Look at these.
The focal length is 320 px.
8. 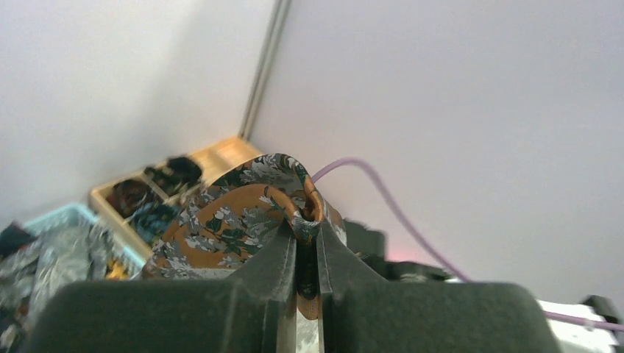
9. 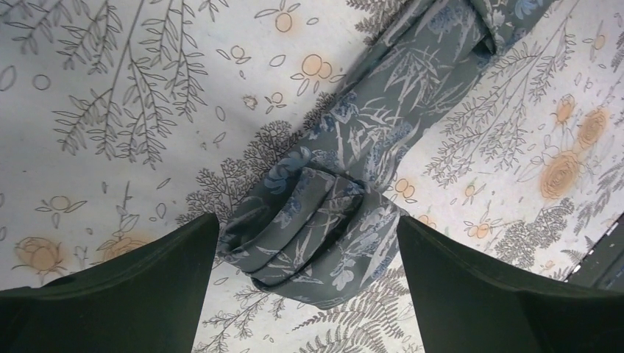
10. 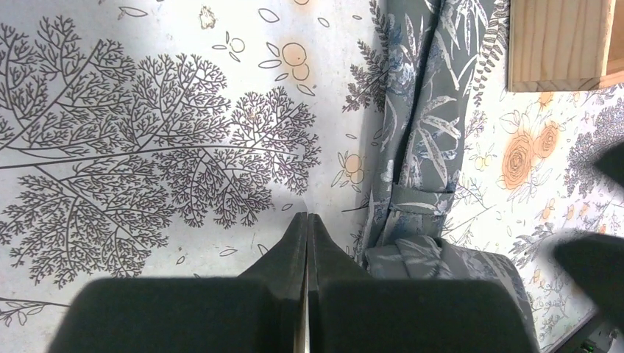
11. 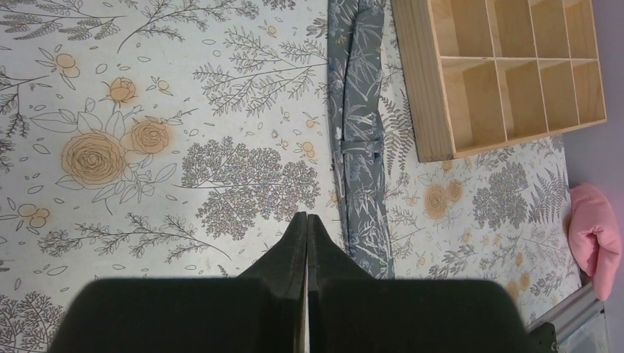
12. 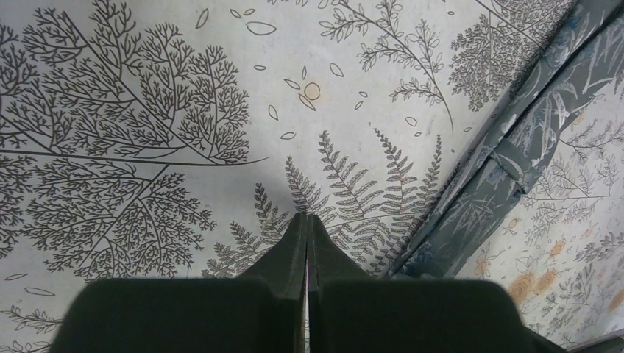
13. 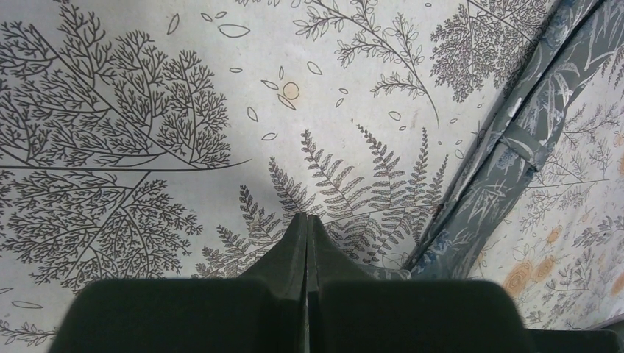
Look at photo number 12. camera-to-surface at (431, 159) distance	17.9 centimetres
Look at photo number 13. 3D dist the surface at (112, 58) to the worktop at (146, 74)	1.1 centimetres
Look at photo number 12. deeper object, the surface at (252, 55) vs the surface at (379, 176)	The surface at (379, 176)
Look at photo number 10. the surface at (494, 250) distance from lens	24.7 centimetres
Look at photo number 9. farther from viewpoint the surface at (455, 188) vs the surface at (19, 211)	The surface at (455, 188)
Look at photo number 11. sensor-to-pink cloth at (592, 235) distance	55.2 centimetres
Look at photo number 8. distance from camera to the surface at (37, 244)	55.9 centimetres
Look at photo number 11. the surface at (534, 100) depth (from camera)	46.7 centimetres
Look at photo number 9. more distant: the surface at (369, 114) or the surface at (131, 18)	The surface at (369, 114)
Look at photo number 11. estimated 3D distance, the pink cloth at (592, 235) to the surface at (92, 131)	74.3 centimetres
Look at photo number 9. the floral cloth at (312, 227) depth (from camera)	14.7 centimetres
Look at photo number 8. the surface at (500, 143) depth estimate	64.5 centimetres
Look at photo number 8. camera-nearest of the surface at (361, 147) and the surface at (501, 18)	The surface at (501, 18)
